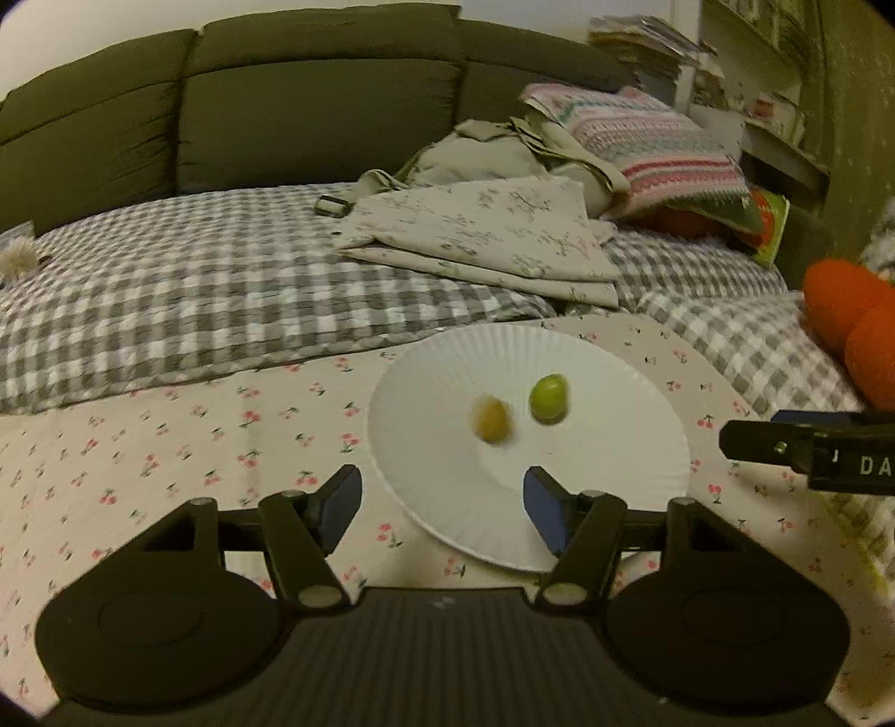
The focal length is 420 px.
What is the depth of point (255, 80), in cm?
61.1
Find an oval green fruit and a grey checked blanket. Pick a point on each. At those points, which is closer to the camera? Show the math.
Oval green fruit: at (548, 400), depth: about 29.2 cm
Grey checked blanket: at (216, 283), depth: about 33.8 cm
Comparison: 29.2 < 33.8
Answer: oval green fruit
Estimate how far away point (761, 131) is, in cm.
89.7
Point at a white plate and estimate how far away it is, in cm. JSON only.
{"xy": [620, 440], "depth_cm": 27.6}
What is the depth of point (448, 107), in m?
0.728
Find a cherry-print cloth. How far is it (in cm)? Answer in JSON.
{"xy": [113, 453], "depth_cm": 24.2}
